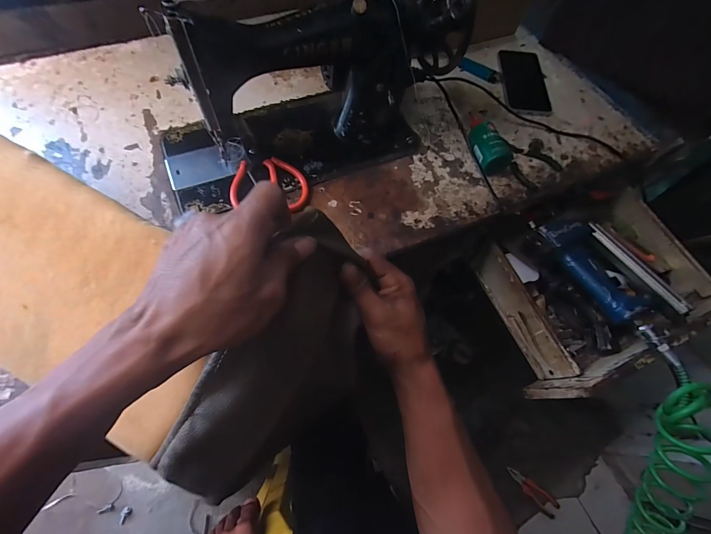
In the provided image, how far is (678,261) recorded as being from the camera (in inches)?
21.85

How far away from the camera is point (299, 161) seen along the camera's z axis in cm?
48.9

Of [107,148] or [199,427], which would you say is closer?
[199,427]

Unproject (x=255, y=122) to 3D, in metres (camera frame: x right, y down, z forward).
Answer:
(-0.161, -0.233, 0.519)

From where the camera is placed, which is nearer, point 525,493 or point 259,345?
point 259,345

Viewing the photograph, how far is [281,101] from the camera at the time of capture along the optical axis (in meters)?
0.55

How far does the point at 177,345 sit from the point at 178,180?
0.36 meters

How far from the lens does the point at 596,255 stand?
52.2cm

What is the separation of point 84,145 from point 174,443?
46.3 cm

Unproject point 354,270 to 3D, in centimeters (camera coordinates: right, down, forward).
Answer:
(-0.1, 0.4, 29.6)

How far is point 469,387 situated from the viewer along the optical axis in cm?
107.4

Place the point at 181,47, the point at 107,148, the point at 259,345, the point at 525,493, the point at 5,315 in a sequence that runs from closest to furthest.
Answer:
the point at 259,345
the point at 5,315
the point at 181,47
the point at 107,148
the point at 525,493

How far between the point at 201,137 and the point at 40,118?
24.6cm

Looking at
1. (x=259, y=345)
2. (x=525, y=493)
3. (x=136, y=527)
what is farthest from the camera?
(x=525, y=493)

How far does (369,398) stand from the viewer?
56.7 centimetres

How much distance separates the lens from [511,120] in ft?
1.81

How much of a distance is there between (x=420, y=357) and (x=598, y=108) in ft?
1.95

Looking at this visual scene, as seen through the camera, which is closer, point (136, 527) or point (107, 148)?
point (107, 148)

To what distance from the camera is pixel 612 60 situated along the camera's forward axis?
1.897 ft

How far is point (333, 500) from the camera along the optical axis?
0.43 m

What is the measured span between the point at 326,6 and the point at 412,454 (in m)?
0.49

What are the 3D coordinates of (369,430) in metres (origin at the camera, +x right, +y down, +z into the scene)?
(0.024, 0.279, 0.550)

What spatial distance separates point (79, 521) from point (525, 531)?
1219 millimetres
